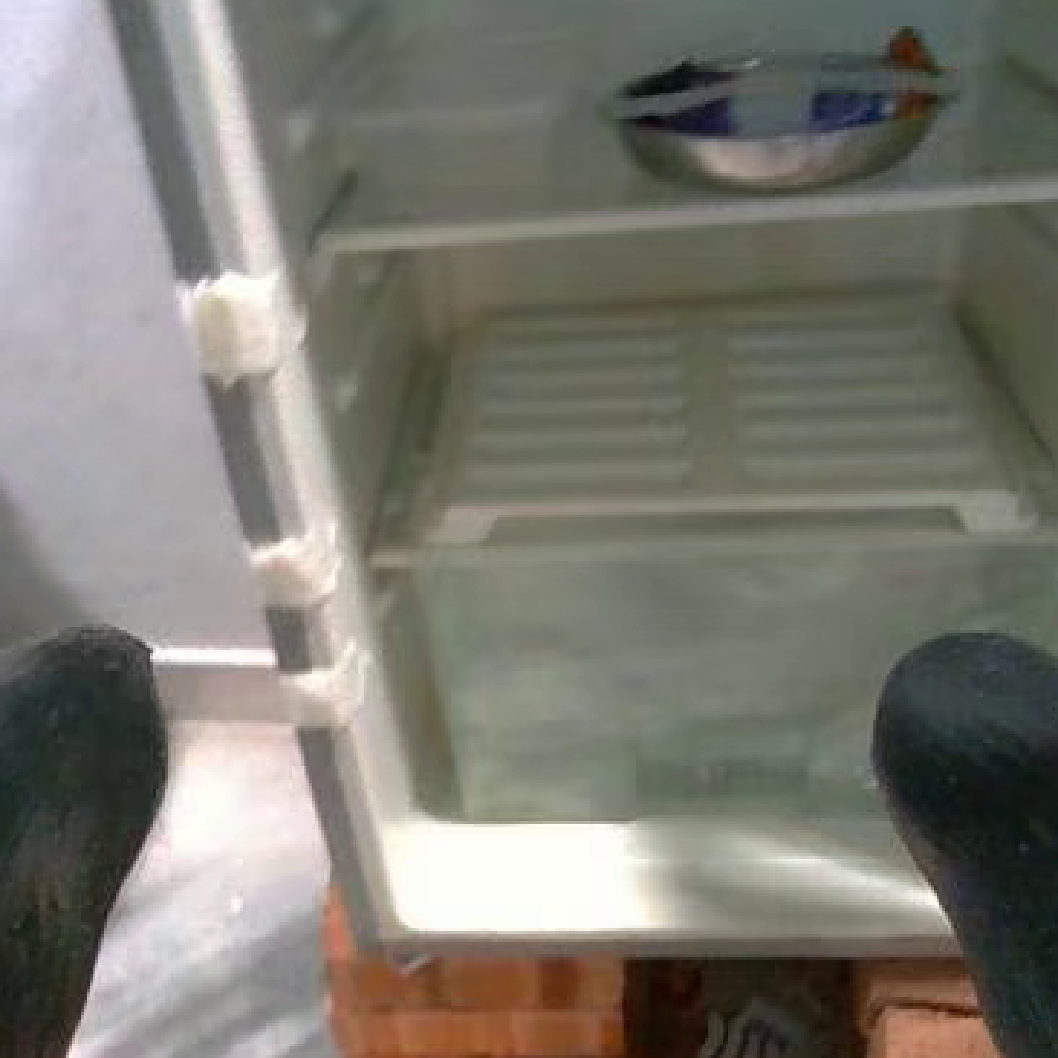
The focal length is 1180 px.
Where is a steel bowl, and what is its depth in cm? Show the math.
Position in the image: (781, 117)
Edges: (611, 122), (932, 122)
Apparent span = 932 − 611 = 321 px
Actual span ≈ 14.4 cm
Distance from the camera = focal length × actual span ÷ apparent span = 1180 × 14.4 ÷ 321 = 52.9 cm
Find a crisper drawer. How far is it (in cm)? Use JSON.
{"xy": [741, 686], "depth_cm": 71.4}
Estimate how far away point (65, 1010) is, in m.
0.083
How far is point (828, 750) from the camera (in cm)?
74.5
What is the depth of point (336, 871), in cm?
71.0
